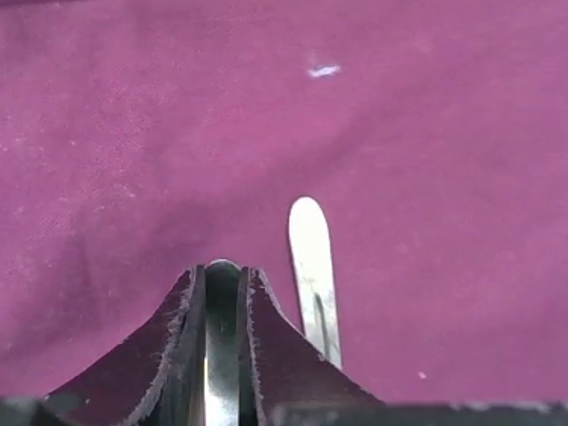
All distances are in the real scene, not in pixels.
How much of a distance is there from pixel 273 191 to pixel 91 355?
75 mm

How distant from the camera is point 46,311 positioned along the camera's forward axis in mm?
172

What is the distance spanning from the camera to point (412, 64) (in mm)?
169

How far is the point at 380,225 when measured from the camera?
18.3 cm

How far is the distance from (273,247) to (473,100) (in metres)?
0.074

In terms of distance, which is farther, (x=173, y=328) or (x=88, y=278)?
(x=88, y=278)

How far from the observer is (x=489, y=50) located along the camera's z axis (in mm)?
172

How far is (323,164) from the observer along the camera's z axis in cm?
17.4

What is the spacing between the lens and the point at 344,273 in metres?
0.186

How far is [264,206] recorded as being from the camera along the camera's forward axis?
0.175 meters

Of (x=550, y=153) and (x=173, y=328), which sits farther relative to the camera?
(x=550, y=153)

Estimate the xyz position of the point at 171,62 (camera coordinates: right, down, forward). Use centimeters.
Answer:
(-3.0, -4.0, 15.6)

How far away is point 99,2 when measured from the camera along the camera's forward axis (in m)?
0.148

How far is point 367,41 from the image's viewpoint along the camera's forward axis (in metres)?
0.164

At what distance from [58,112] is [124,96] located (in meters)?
0.018

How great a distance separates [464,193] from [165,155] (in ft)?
0.301

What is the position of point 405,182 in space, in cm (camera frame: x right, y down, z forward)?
(3.7, -0.9, 18.1)

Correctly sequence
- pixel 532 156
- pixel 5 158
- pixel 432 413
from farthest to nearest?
pixel 532 156 → pixel 5 158 → pixel 432 413

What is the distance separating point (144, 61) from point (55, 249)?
0.059 meters

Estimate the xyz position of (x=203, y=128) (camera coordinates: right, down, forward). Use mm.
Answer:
(-22, -24, 163)

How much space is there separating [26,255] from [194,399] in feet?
0.255

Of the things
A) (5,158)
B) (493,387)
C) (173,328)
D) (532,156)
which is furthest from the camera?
(493,387)
